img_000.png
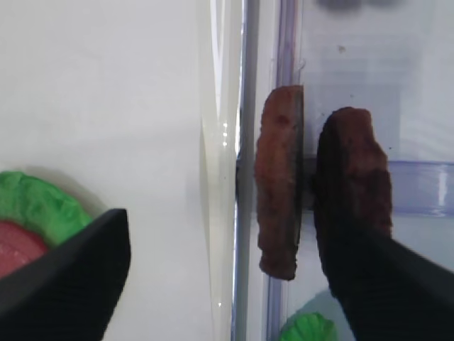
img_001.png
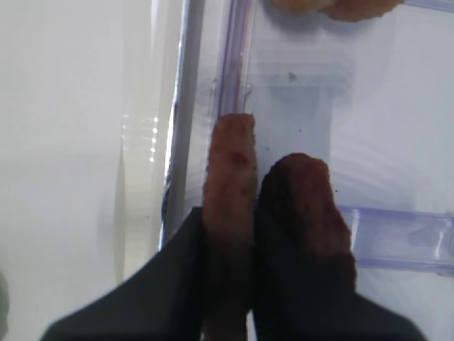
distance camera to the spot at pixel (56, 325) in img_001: 2 inches
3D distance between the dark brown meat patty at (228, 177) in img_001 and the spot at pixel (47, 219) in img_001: 5 inches
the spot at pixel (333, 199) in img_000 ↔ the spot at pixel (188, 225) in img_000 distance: 4 inches
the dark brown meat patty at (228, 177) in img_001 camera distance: 4 inches
